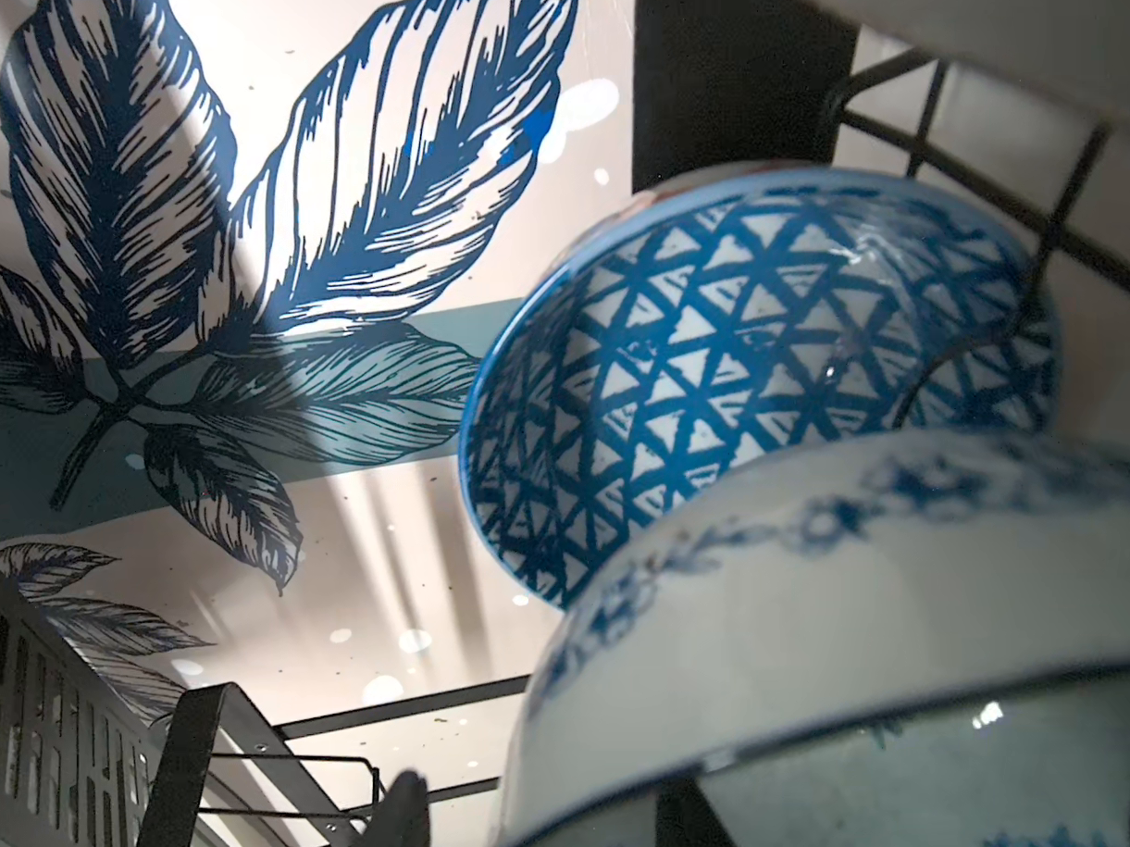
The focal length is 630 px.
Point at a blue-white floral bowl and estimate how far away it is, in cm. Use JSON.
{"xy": [743, 319], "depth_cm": 16.0}
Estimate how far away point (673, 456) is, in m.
0.181
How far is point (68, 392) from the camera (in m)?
0.301
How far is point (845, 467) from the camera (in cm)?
6.5
